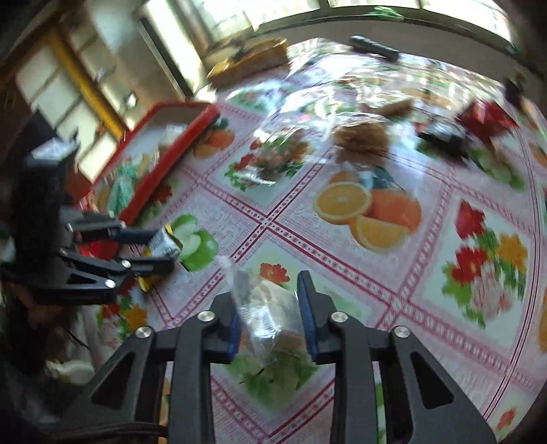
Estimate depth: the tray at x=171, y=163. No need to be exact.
The camera is 245 millimeters from the tray at x=171, y=163.
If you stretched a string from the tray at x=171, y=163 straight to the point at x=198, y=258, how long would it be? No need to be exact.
I get 144 millimeters.
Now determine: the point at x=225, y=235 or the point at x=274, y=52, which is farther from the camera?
The farther one is the point at x=274, y=52.
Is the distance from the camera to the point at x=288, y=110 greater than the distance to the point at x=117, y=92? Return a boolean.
false
